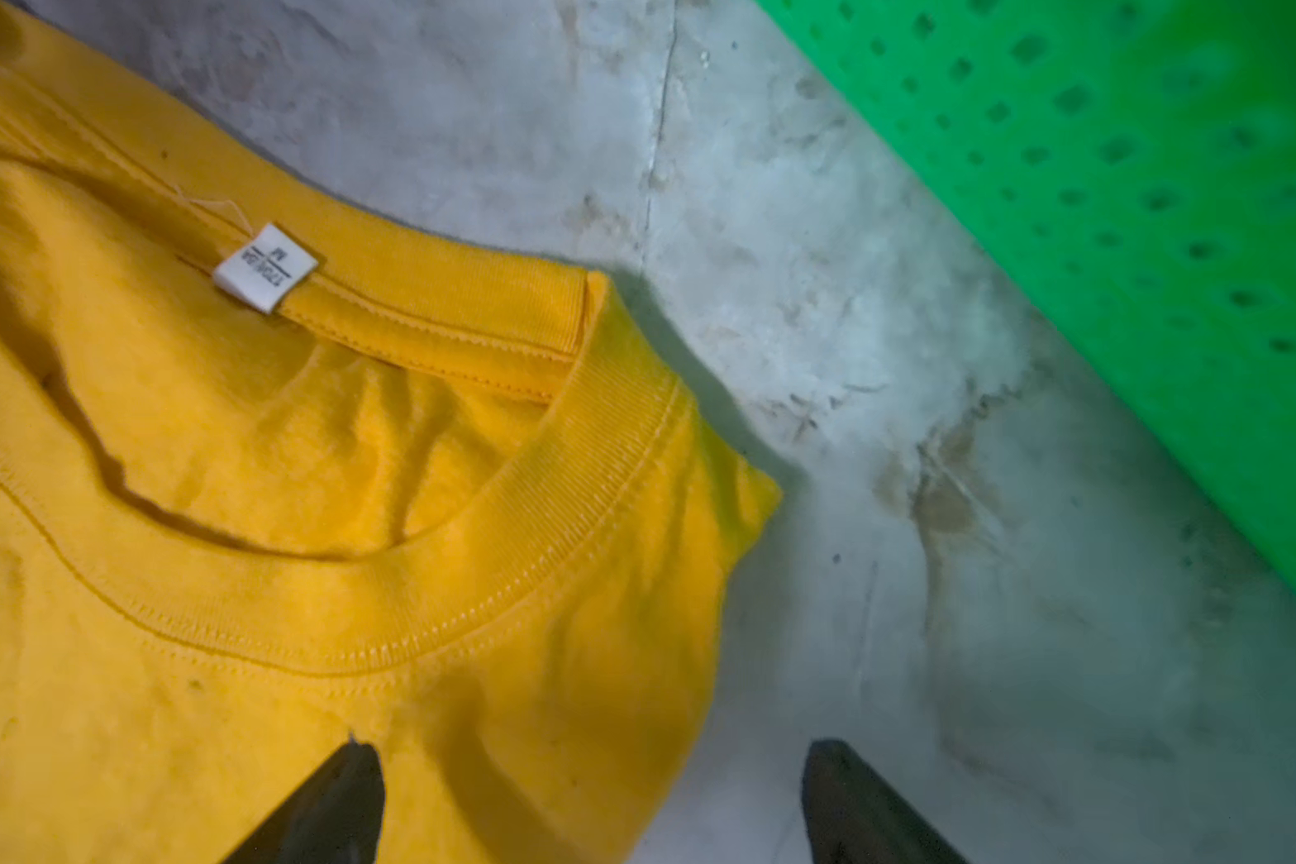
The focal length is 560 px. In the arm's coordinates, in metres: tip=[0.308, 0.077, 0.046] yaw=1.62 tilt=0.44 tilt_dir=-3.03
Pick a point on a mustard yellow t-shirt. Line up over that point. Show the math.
Mustard yellow t-shirt: at (197, 533)
Where the gripper would land: (603, 708)
Error right in the image: about -0.086 m
Error up in the image: about 0.033 m
Image right, in the arm's axes = (cos(yaw), sin(yaw)) = (cos(1.62), sin(1.62)) = (-0.049, 0.999)
Image up, in the arm's axes = (-sin(yaw), cos(yaw)) = (-0.999, -0.049)
Move = error right * image right + error up * image up = -0.086 * (-0.049, 0.999) + 0.033 * (-0.999, -0.049) = (-0.029, -0.088) m
Target = tip + move = (0.308, 0.077) + (-0.029, -0.088) = (0.279, -0.011) m
Distance to move = sqrt((-0.029)^2 + (-0.088)^2) = 0.093 m
Already lined up (within 0.02 m)? 0.093 >= 0.02, so no
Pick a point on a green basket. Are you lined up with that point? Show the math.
Green basket: at (1150, 120)
Where the gripper would land: (603, 708)
Error right in the image: about 0.057 m
Error up in the image: about 0.084 m
Image right, in the arm's axes = (cos(yaw), sin(yaw)) = (cos(1.62), sin(1.62)) = (-0.049, 0.999)
Image up, in the arm's axes = (-sin(yaw), cos(yaw)) = (-0.999, -0.049)
Move = error right * image right + error up * image up = 0.057 * (-0.049, 0.999) + 0.084 * (-0.999, -0.049) = (-0.087, 0.053) m
Target = tip + move = (0.308, 0.077) + (-0.087, 0.053) = (0.221, 0.130) m
Distance to move = sqrt((-0.087)^2 + 0.053^2) = 0.102 m
Lined up (within 0.02 m)? 0.102 >= 0.02, so no
